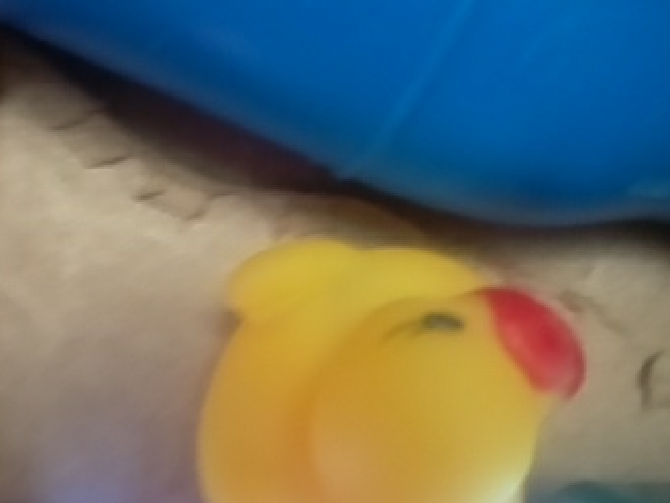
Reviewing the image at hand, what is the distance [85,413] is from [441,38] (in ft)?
0.16

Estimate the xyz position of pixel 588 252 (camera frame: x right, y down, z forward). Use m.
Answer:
(0.028, 0.000, 0.076)

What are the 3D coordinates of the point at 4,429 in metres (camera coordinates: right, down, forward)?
(-0.035, 0.019, 0.064)

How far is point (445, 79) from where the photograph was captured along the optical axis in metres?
0.05

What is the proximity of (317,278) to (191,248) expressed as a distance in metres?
0.02

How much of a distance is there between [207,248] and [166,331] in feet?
0.03

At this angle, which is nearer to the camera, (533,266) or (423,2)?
(423,2)

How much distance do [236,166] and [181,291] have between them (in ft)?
0.05

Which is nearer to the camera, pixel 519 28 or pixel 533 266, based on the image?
pixel 519 28

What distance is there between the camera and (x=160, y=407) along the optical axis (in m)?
0.07

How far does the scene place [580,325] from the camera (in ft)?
0.25

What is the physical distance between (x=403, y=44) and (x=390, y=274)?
0.066 ft

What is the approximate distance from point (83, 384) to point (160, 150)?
1.05 inches

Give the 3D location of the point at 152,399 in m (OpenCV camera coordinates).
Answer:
(-0.019, 0.016, 0.067)

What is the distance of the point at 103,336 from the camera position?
0.220ft

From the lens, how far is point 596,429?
2.92 inches

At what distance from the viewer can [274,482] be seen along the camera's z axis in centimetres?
5.8

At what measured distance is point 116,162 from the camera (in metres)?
0.07

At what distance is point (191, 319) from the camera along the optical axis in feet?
0.23

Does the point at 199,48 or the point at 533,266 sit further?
the point at 533,266

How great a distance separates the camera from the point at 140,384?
6.7 cm
